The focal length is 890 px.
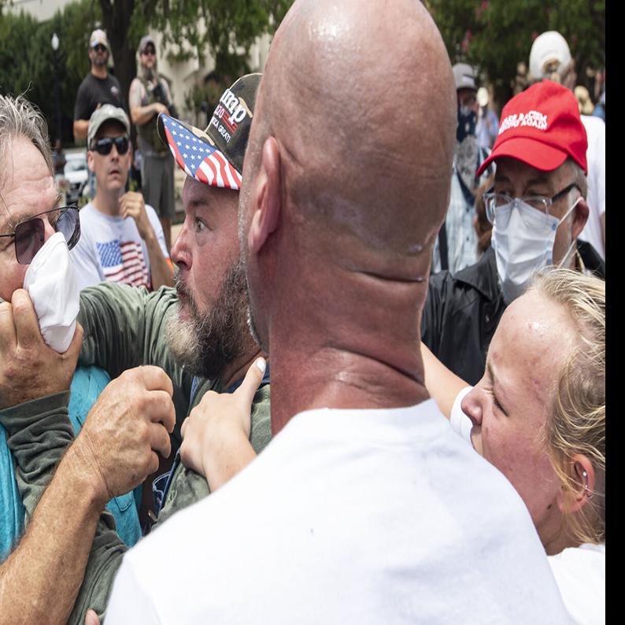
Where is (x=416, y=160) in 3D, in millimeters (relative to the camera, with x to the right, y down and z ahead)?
(134, -196, 1142)

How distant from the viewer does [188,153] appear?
2420mm

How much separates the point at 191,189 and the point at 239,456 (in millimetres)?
931

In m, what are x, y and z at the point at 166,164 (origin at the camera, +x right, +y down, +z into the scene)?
(-1.58, -1.60, 9.60)

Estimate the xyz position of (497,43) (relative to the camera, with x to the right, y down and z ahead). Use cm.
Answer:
(510, -742, 2453)

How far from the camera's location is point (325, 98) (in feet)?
3.68

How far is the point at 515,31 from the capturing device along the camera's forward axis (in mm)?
24172

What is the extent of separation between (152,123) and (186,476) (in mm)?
8232

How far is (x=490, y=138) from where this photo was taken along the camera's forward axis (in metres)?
14.4

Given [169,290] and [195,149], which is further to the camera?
[169,290]

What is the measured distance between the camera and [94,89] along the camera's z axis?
375 inches

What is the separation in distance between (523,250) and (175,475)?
2132 mm

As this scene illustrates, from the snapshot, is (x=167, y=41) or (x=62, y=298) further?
(x=167, y=41)

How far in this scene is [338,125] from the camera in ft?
3.67

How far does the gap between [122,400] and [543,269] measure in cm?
125

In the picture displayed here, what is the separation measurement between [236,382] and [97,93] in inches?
308

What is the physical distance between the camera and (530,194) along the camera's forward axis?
12.2 ft

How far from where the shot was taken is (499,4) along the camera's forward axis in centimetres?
2308

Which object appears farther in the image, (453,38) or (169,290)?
(453,38)

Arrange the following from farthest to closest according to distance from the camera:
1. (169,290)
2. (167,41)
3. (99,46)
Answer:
(167,41) > (99,46) > (169,290)

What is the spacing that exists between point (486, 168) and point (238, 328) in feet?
6.37

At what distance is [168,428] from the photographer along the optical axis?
6.79 feet

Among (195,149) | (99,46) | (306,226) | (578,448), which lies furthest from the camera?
(99,46)
